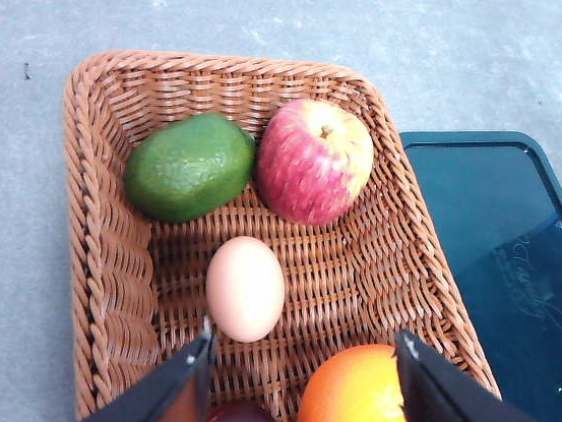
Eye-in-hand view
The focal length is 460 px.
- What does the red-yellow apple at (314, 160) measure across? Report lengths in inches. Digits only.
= 2.7
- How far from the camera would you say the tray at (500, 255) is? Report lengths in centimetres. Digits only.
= 36.8
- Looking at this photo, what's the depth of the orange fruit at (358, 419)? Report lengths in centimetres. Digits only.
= 21.2
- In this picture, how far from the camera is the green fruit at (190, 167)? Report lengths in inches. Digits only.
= 9.9
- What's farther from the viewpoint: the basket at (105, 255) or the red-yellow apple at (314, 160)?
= red-yellow apple
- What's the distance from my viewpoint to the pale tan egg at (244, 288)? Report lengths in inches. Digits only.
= 9.6
